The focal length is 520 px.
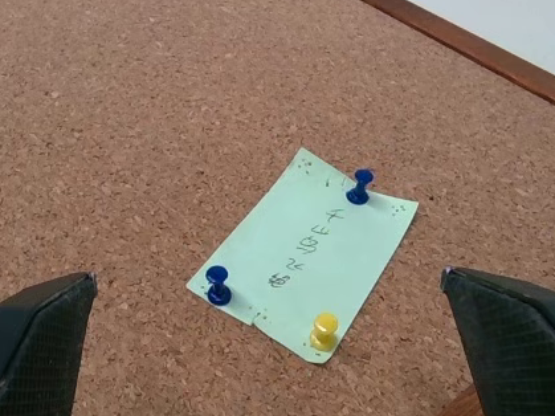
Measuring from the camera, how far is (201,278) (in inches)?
6.71

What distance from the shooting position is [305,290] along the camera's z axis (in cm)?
17.1

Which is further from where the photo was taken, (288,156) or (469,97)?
(469,97)

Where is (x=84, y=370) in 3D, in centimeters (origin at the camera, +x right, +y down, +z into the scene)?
(-5.6, 4.7, 14.4)

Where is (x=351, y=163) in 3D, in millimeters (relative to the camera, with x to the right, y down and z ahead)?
(29, -17, 216)

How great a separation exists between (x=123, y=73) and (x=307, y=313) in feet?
0.494

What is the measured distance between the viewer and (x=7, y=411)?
0.196 ft

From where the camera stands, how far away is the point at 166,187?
198mm

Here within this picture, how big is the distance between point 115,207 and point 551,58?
23.5 centimetres

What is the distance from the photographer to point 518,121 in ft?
0.802

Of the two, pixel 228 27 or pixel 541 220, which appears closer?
pixel 541 220

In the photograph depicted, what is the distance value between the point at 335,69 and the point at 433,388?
0.161 metres

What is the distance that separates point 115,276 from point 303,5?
0.664 ft

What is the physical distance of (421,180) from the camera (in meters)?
0.213

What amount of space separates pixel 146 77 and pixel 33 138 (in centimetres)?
6.2

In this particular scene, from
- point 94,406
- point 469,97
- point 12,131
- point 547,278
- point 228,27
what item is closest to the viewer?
point 94,406

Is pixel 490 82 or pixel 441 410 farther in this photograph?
pixel 490 82

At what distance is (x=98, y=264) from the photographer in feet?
0.558

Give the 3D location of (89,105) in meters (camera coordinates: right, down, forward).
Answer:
(-0.084, -0.046, 0.227)

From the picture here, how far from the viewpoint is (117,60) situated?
0.825ft

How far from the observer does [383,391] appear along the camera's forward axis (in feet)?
0.495

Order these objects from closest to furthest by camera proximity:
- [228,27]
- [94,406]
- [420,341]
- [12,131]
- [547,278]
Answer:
1. [94,406]
2. [420,341]
3. [547,278]
4. [12,131]
5. [228,27]

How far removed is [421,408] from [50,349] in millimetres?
111
